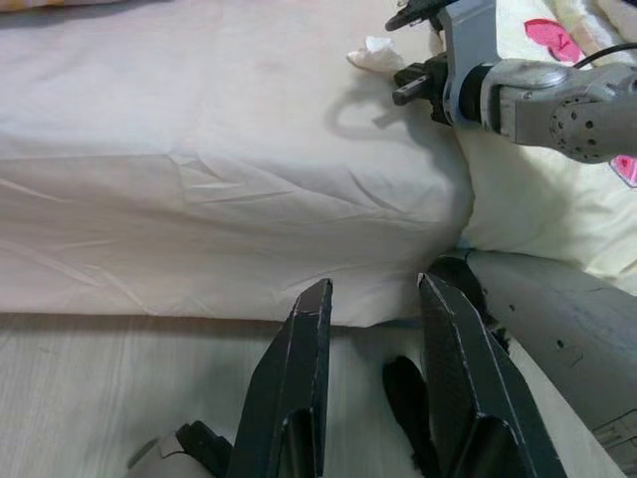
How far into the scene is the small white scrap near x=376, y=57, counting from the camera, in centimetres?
39.5cm.
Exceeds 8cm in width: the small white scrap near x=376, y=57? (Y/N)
N.
